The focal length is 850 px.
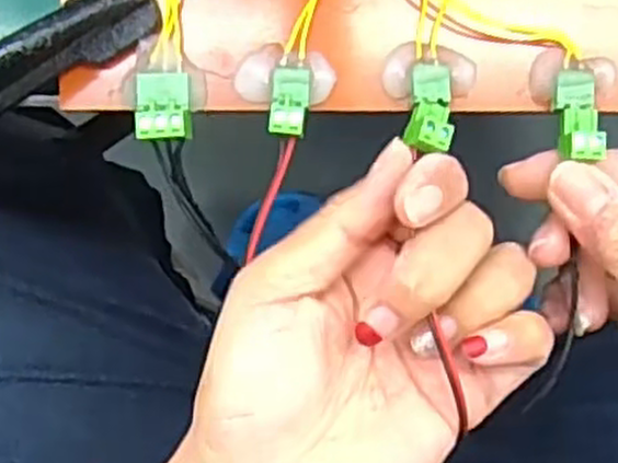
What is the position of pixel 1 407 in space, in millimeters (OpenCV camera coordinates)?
(-157, 90, 435)

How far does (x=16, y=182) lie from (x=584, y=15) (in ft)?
0.999

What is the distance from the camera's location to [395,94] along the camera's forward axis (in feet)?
0.920

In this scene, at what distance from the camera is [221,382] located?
260mm

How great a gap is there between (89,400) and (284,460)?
8.84 inches

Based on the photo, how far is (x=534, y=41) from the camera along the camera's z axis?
28.3cm

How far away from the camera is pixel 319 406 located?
0.855ft

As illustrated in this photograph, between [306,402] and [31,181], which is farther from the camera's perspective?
[31,181]

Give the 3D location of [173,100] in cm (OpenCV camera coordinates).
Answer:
(-4.4, -4.3, 27.5)

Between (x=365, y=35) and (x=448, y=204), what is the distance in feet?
0.221

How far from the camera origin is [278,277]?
26.6 centimetres

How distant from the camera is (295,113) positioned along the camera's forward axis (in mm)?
269

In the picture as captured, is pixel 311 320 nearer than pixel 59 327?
Yes

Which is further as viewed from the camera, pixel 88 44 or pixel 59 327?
pixel 59 327

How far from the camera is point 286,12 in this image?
0.924ft

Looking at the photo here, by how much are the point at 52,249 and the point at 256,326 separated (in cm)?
24.1

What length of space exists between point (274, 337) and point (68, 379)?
22.5 cm

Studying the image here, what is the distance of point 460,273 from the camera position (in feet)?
0.832

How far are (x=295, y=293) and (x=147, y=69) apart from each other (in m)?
0.088

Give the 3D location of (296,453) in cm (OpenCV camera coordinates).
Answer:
(-0.4, 6.7, 25.9)

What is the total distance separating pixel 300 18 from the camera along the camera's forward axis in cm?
28.1
